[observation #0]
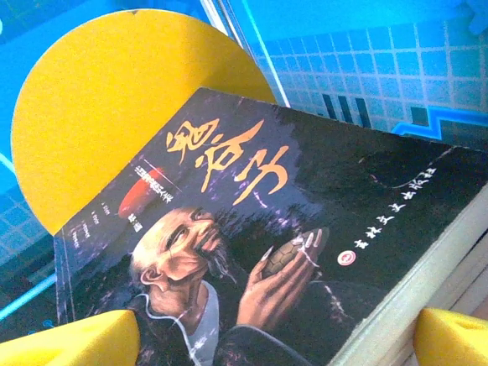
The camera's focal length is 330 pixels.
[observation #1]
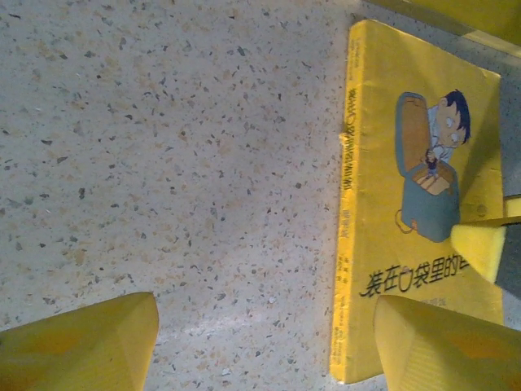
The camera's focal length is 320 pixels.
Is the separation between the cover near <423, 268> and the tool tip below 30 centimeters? yes
